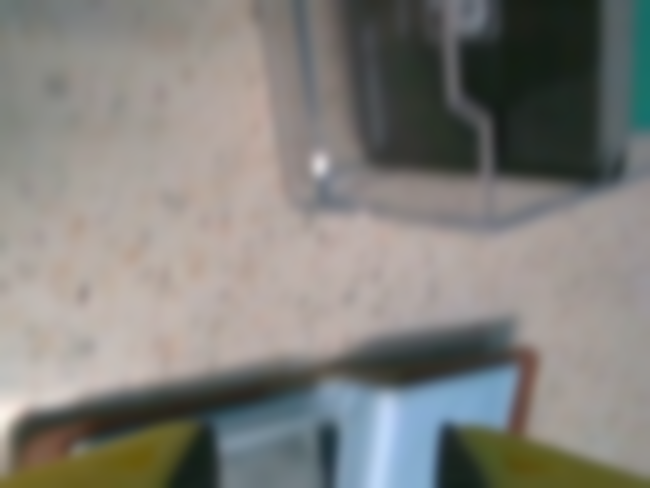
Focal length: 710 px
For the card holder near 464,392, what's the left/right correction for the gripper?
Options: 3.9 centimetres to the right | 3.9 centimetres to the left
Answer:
3.9 centimetres to the right
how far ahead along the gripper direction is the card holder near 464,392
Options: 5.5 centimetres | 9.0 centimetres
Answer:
9.0 centimetres
